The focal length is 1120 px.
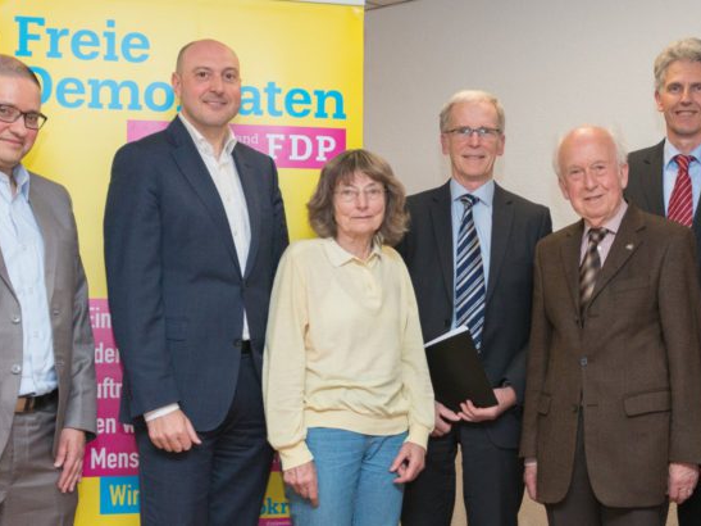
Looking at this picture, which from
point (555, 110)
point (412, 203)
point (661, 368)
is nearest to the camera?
point (661, 368)

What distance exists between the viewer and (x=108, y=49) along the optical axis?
148 inches

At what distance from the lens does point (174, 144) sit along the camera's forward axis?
3322 millimetres

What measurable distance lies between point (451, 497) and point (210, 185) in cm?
120

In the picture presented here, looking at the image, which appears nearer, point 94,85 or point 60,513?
point 60,513

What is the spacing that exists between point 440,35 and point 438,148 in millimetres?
686

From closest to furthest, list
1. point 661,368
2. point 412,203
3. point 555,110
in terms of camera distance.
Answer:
1. point 661,368
2. point 412,203
3. point 555,110

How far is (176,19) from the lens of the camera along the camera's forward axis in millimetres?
3804

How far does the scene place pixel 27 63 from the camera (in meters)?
3.70

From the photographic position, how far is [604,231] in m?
3.12

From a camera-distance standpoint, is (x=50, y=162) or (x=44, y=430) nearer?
(x=44, y=430)

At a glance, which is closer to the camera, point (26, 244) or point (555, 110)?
point (26, 244)

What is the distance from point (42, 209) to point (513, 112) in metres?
3.61

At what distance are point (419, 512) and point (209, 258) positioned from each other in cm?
100

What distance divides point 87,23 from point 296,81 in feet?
2.29

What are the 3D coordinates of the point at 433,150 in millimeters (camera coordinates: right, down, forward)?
(501, -674, 6714)

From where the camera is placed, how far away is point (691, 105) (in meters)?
3.63

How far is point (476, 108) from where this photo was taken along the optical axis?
3527mm

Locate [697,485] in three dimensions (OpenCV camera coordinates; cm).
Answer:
(109, 70, 343)

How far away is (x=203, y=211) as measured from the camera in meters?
3.24

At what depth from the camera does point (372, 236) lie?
3.27 meters

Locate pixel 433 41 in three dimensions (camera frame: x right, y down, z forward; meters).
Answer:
(0.50, -1.33, 6.72)

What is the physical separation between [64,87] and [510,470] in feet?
6.16
